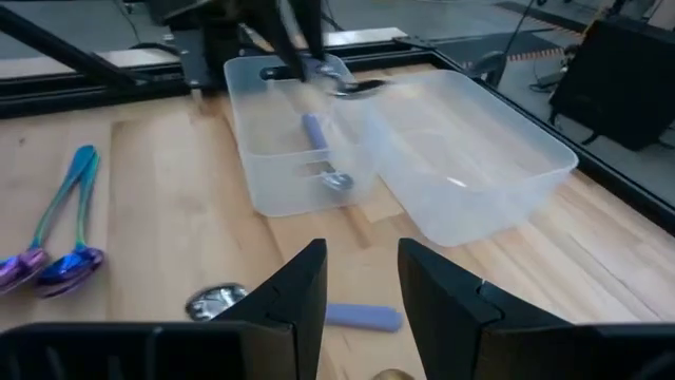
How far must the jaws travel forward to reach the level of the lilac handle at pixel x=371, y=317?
approximately 119 mm
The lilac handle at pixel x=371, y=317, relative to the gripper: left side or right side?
right
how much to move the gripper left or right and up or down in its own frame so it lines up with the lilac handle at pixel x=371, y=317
right 18 mm / down 130 mm
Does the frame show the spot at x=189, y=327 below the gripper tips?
yes
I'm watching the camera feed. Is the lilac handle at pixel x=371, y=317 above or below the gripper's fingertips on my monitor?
below
